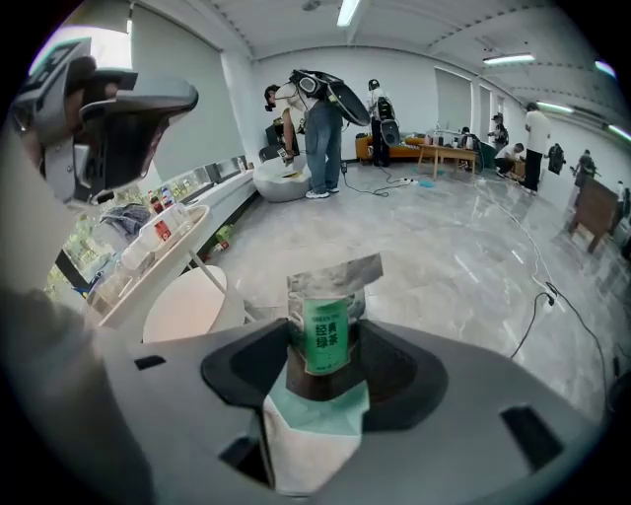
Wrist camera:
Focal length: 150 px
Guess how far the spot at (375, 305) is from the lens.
0.54m
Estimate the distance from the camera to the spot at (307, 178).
1.59m
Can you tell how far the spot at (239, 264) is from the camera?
0.88m
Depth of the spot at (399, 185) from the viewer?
1.55m
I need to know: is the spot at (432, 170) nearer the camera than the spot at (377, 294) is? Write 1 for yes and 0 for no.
0
